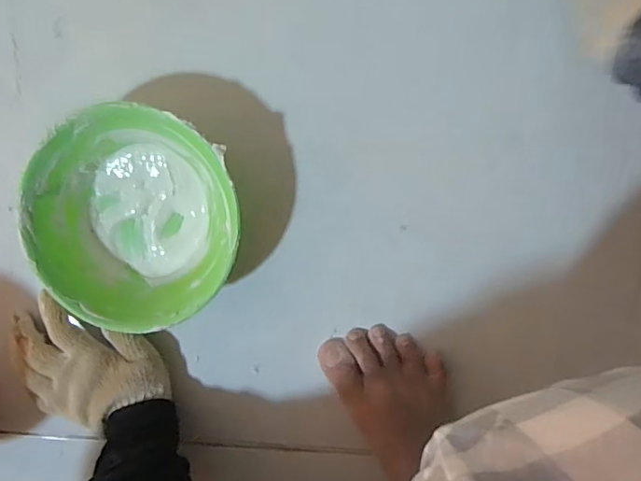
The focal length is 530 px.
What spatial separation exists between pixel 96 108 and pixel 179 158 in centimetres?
7.5

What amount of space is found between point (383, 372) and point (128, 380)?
0.722 feet

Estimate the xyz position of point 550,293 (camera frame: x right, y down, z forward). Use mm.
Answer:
(185, 47, 473)

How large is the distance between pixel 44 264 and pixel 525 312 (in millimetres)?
399

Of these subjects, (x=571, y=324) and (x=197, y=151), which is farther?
(x=571, y=324)

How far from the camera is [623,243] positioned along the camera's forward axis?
474 mm

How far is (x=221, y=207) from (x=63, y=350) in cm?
19.5

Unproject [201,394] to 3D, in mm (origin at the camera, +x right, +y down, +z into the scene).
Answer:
(-113, 144, 469)

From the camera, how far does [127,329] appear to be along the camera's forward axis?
39.8 cm

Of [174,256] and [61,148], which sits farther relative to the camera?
[174,256]

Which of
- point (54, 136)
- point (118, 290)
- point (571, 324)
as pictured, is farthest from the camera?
point (571, 324)

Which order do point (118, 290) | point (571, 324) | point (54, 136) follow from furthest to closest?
1. point (571, 324)
2. point (118, 290)
3. point (54, 136)

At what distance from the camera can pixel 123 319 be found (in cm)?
40.2

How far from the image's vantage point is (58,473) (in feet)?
1.798

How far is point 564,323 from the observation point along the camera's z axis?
47.1 centimetres

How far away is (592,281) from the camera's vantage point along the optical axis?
0.474 meters

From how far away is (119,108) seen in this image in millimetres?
373

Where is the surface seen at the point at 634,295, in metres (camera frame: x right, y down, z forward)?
(0.250, 0.049, 0.476)

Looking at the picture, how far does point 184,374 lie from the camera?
46.7 centimetres

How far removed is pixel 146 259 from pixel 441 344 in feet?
0.878

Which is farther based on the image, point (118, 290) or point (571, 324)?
point (571, 324)

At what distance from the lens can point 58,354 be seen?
429 millimetres

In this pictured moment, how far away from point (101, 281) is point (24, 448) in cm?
25.2
